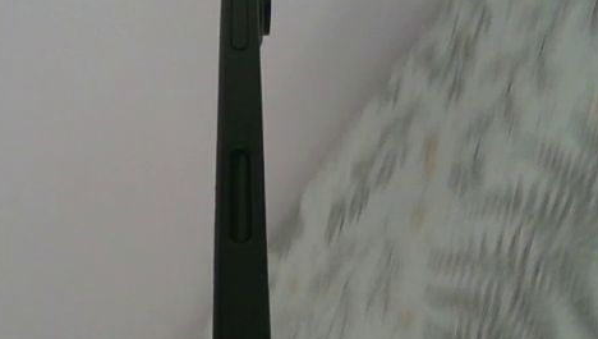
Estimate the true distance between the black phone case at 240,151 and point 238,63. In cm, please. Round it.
I get 2 centimetres.
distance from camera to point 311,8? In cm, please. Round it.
Somewhere near 35 centimetres.
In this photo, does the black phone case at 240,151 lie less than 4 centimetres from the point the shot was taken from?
No.
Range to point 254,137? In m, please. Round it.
Its depth is about 0.09 metres.
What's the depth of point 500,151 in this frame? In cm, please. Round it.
30 centimetres or so.
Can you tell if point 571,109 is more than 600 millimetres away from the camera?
No.
